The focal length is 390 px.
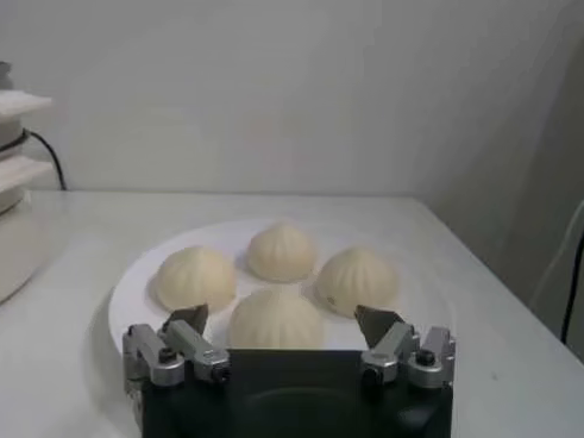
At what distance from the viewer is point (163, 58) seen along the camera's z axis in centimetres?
59.5

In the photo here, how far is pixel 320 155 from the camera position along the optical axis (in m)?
0.67

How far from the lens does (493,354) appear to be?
373mm

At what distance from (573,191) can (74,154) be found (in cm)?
88.4

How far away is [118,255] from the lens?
1.563ft

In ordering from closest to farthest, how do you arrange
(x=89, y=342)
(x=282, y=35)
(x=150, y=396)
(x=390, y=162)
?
(x=150, y=396) → (x=89, y=342) → (x=282, y=35) → (x=390, y=162)

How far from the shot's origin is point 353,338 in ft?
1.17

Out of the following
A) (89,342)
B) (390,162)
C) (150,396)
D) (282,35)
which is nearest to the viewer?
(150,396)

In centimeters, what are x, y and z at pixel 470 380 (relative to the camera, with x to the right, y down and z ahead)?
(15.0, 13.6, 33.9)

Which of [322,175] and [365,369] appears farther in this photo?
[322,175]

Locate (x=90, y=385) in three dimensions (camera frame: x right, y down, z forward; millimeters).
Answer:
(-158, 130, 293)

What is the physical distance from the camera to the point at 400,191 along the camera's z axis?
71.3cm

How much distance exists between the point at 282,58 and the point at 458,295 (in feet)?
1.38

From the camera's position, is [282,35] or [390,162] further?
[390,162]

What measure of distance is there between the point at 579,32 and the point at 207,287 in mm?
677

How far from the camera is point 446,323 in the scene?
0.36 meters

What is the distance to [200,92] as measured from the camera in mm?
617

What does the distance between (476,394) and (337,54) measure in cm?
49.6

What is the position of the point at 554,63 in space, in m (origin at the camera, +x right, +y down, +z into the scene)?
(0.412, -0.244, 0.640)

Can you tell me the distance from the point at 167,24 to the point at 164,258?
374mm

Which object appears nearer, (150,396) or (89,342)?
(150,396)

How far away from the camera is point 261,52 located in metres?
0.60

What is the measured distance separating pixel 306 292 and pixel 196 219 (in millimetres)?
250
